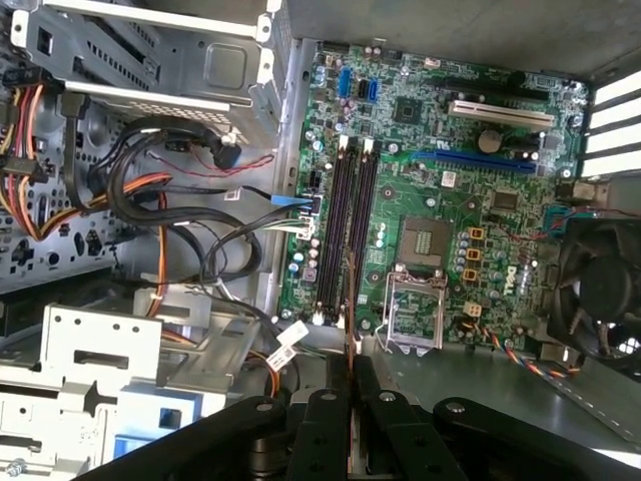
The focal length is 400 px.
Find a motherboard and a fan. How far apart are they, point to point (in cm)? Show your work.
Motherboard: at (435, 159), depth ≈ 34.2 cm
Fan: at (595, 318), depth ≈ 26.0 cm
Offset across the image ≈ 14.8 cm
Depth offset = 34.2 − 26.0 = 8.2 cm
Distance = √(offset across the image² + depth offset²) = √(14.8² + 8.2²) = 16.9 cm
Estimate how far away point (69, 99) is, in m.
0.21
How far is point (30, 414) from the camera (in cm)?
20.5
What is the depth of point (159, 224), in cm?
27.6
